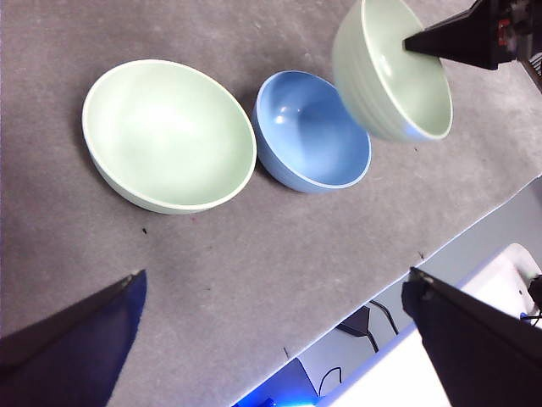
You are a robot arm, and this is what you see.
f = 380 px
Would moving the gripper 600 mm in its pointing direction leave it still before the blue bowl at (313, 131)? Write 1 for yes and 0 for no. 0
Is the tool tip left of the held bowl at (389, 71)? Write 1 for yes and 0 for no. 1
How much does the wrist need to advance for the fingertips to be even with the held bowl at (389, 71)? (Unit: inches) around 11.9 in
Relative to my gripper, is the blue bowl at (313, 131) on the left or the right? right
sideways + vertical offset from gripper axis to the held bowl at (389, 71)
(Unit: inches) 4.5 in right and 2.4 in up
